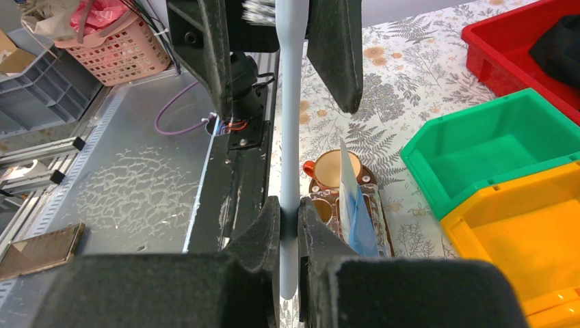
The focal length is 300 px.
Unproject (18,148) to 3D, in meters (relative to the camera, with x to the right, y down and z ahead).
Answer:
(-0.808, -0.055, 0.863)

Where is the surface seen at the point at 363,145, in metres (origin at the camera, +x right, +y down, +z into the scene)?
(0.122, -0.038, 0.509)

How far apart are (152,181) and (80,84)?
0.537 m

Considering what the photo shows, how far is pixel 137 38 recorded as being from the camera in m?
0.795

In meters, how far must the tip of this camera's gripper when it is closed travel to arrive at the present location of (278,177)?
0.367

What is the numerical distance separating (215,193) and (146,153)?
0.797 ft

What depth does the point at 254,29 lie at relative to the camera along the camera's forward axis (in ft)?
0.551

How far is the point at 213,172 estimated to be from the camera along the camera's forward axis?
1.838ft

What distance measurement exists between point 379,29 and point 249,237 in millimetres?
755

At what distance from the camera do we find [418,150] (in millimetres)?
418

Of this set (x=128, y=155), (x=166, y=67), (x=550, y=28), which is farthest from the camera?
(x=166, y=67)

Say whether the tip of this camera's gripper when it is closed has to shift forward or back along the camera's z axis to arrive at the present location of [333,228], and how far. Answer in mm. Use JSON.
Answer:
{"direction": "forward", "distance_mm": 161}

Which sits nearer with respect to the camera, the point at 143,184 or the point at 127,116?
the point at 143,184

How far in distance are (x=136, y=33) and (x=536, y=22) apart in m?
0.895

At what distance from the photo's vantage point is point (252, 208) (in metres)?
0.486

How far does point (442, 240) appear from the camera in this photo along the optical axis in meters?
0.378

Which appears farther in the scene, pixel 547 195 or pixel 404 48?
pixel 404 48

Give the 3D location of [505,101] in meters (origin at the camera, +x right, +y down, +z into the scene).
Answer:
(0.282, -0.088, 0.388)

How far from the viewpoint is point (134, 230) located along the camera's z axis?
0.524 metres

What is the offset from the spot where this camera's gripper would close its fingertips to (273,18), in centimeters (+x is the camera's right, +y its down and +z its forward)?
(-1.0, -9.9, 1.0)

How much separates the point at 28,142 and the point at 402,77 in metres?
1.050

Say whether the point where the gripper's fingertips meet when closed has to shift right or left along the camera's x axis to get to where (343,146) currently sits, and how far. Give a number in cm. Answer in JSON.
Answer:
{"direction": "right", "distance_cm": 4.6}

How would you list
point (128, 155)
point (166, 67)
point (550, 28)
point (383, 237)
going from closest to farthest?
point (383, 237) → point (550, 28) → point (128, 155) → point (166, 67)

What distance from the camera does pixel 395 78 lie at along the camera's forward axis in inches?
23.28

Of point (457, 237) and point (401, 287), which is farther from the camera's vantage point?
point (457, 237)

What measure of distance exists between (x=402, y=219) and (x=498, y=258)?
0.381 feet

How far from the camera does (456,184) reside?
416 millimetres
